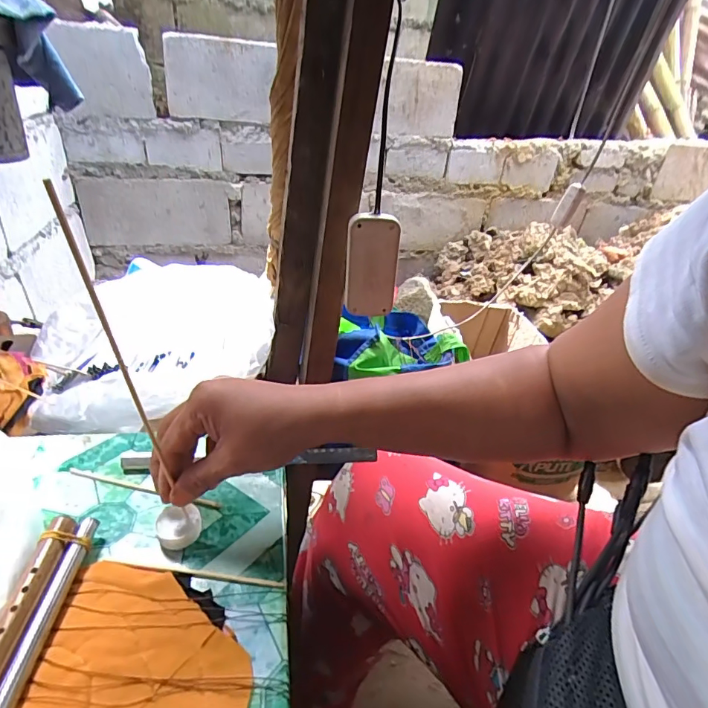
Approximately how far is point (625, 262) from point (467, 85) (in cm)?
73.2

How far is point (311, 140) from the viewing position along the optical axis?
524mm

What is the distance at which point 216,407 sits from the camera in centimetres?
28.5

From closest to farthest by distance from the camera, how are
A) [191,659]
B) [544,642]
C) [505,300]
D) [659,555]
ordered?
[659,555] < [191,659] < [544,642] < [505,300]

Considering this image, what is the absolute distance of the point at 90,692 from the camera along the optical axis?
0.789ft

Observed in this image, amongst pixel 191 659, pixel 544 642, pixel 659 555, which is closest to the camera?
pixel 659 555

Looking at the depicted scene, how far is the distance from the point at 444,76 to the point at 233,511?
139.7cm

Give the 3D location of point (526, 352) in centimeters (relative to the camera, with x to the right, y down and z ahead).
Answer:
(14.6, -0.2, 38.8)

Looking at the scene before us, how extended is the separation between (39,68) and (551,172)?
1.461m

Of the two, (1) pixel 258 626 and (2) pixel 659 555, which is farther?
(1) pixel 258 626

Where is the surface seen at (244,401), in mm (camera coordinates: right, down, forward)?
(-69, 30, 287)

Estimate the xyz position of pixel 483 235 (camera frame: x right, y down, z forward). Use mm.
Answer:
(439, -401, 1548)

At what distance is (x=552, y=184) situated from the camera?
5.167ft

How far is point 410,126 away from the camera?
4.515 feet

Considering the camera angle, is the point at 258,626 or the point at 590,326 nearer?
the point at 258,626

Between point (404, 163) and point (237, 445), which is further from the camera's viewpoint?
point (404, 163)

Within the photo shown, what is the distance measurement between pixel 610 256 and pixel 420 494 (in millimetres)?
1302

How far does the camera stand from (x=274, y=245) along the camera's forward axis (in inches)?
29.91

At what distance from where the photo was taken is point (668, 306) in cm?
23.5

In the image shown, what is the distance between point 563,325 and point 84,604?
1.337 metres

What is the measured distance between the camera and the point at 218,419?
285 mm

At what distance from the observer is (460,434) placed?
1.141ft

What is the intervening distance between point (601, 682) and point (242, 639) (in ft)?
0.694
